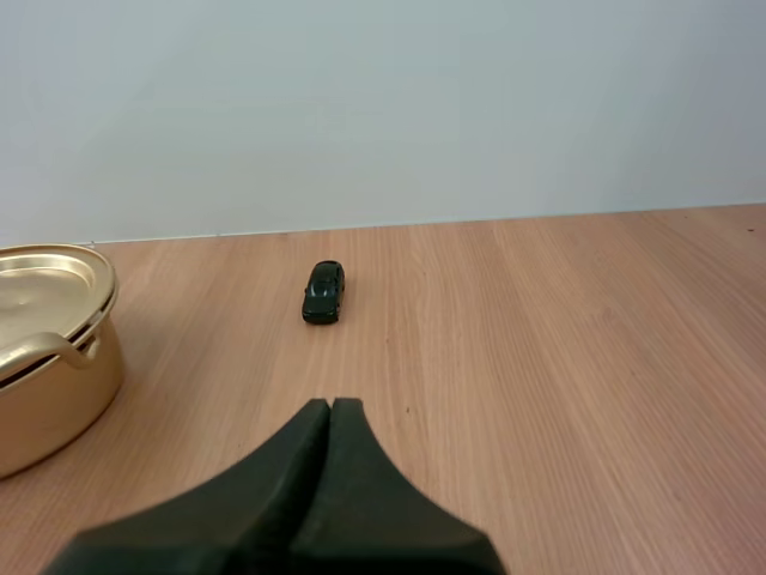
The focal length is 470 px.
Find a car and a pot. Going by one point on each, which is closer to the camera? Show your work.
Car: pixel (324, 290), depth ≈ 36.5 cm
Pot: pixel (48, 347), depth ≈ 22.4 cm
Compare the depths: 22.4 < 36.5
Answer: pot
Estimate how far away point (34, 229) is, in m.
0.488
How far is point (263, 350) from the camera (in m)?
0.338
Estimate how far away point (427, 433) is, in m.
0.269
